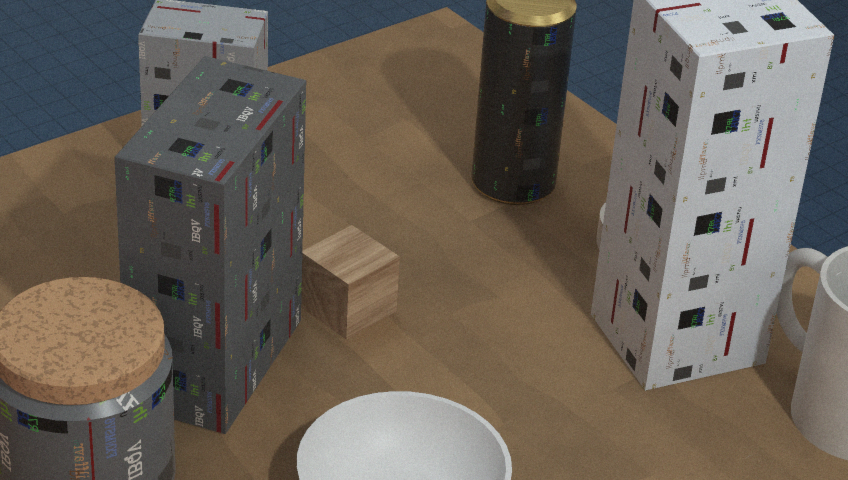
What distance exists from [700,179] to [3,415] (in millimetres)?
364

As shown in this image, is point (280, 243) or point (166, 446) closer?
point (166, 446)

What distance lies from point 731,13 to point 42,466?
15.90 inches

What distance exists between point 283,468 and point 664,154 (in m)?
0.253

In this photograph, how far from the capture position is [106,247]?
113.8 cm

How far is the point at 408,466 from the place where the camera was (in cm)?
99.6

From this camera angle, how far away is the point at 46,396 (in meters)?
0.895

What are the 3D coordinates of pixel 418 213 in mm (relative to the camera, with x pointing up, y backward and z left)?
(16, -1183, 3)

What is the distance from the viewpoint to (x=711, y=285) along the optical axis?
103.1 centimetres

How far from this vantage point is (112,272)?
1119 mm

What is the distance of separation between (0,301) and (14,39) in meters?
1.457

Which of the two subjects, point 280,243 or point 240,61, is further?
point 240,61

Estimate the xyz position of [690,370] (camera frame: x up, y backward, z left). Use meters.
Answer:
(-0.072, -1.064, -0.146)

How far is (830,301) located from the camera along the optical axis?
3.239ft

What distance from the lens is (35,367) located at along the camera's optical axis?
89.6cm

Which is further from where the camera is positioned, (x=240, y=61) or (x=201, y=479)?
(x=240, y=61)

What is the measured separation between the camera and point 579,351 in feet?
3.561
